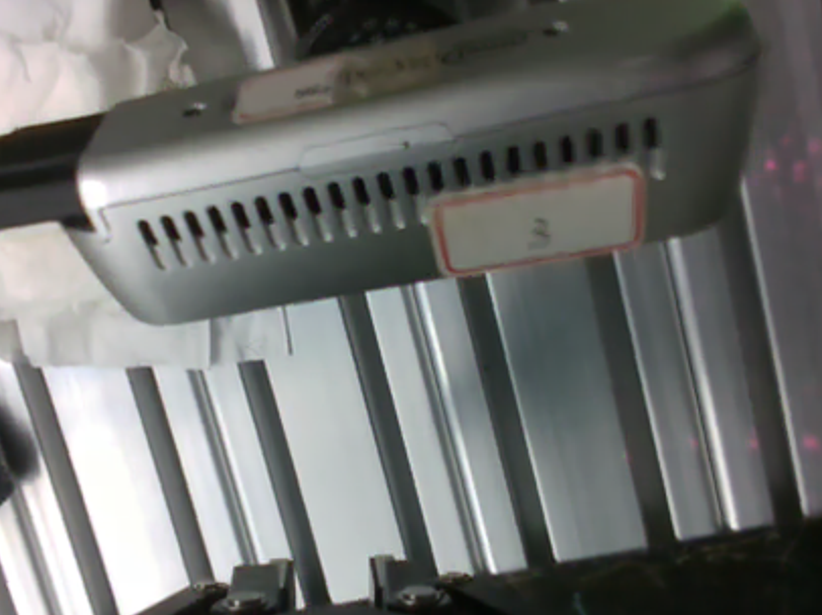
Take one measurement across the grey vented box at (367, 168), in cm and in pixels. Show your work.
Actual span ≈ 7.6 cm
Edges: (91, 222), (753, 93)
Apparent span = √((753 - 91)² + (222 - 93)²) = 674 px
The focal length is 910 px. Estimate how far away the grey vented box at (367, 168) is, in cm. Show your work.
Depth = focal length × actual span / apparent span = 910 × 7.6 / 674 = 10.3 cm
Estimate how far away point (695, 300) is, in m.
0.286
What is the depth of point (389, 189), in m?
0.106
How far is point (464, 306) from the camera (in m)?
0.297
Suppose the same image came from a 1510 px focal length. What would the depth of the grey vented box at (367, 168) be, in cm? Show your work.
Depth = focal length × actual span / apparent span = 1510 × 7.6 / 674 = 17.0 cm
